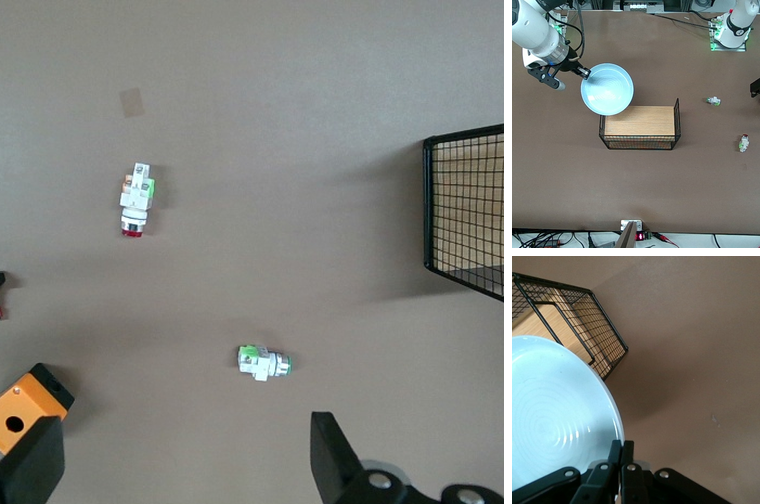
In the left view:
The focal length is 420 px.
What's the along-axis gap between the gripper tips and the orange block seen at (x=20, y=404)? In m, please. Format: JSON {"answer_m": 0.314}
In the photo, does the orange block seen at (x=20, y=404) appear to the left of the hand? Format: JSON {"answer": true}
